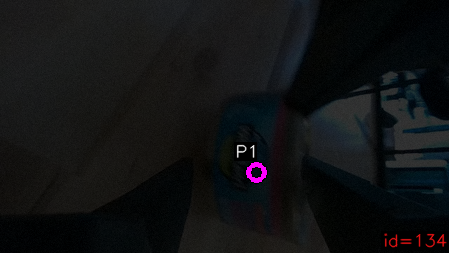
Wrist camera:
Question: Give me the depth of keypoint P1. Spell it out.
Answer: Ten centimetres.

